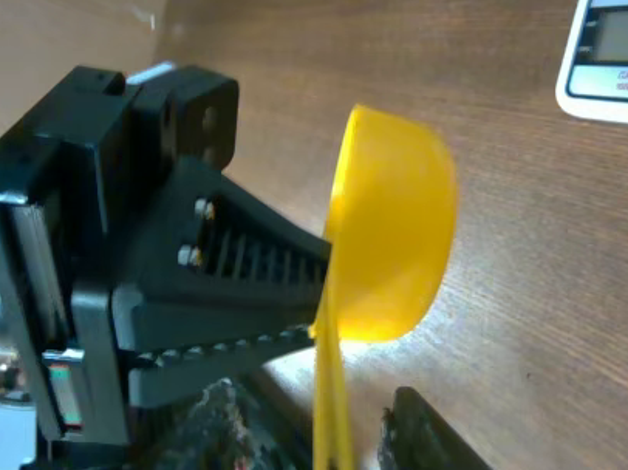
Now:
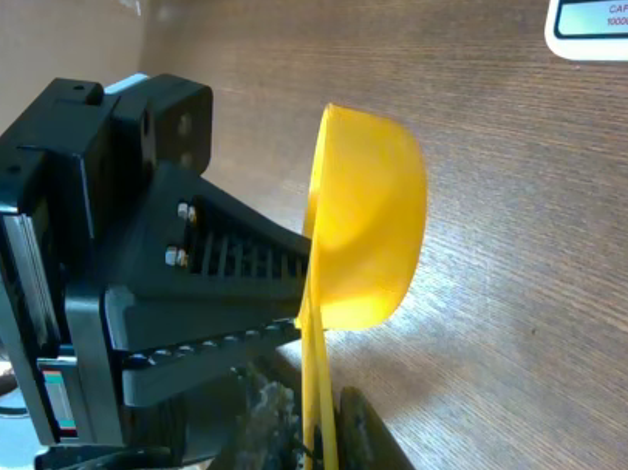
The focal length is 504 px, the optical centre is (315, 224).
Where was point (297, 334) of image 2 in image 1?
moved
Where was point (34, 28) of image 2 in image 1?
[47, 34]
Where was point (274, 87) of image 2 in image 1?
[284, 113]
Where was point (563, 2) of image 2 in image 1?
[576, 63]
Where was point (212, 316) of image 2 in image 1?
moved
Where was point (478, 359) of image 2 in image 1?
[472, 398]
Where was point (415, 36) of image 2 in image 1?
[428, 78]
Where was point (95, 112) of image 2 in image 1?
moved
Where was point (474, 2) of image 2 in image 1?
[488, 52]
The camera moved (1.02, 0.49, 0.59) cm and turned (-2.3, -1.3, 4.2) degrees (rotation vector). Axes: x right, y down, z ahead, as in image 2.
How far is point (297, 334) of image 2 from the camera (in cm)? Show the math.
Match in image 1: it moved, so can't triangulate
Depth ~ 15.3 cm
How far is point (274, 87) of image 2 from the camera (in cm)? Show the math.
Match in image 1: (284, 113)
Lens distortion: small
Corrected for the turn = (284, 113) rotated by (2.3, 1.3, -4.2) degrees = (286, 94)
Shift in x = 286 - 274 = 12 px
Pixels from centre = 286 - 315 = -29 px
Depth = (focal length * move right - pixels from centre * move ahead) / shift = (504 * 1.02 - (-29) * 0.59) / 12 = (514.08 - (-17.11)) / 12 = 531.19 / 12 = 44.3 cm
